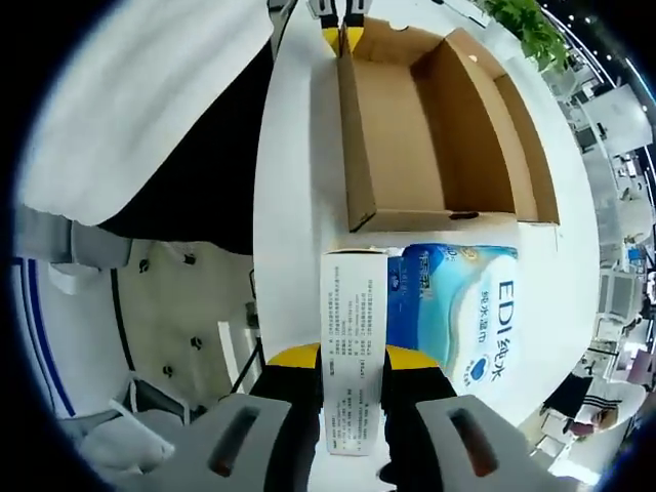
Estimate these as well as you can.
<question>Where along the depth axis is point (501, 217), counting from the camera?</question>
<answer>16.2 cm.</answer>
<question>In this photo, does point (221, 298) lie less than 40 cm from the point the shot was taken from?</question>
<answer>no</answer>
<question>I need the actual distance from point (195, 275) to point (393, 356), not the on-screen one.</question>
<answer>They're about 109.0 cm apart.</answer>
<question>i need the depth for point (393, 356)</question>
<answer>Approximately 9.1 cm.</answer>
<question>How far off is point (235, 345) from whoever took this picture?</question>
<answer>Around 22.7 cm.</answer>
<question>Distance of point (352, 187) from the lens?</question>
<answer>I'd estimate 20.1 cm.</answer>
